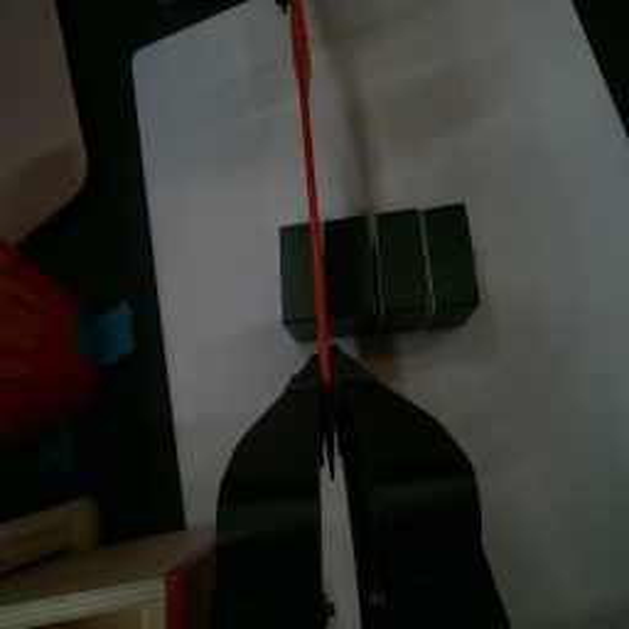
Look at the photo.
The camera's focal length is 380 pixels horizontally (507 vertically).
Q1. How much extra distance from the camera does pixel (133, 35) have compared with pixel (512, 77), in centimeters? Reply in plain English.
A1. Pixel (133, 35) sits 3.9 centimeters further back.

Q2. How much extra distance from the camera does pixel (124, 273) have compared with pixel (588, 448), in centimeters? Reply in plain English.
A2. Pixel (124, 273) sits 4.8 centimeters further back.

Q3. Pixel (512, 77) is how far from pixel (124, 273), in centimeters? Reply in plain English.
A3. 23.0 centimeters

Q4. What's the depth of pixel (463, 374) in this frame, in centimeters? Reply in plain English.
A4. Roughly 17.9 centimeters.

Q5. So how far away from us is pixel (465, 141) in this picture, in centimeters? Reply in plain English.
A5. 20.1 centimeters, roughly.

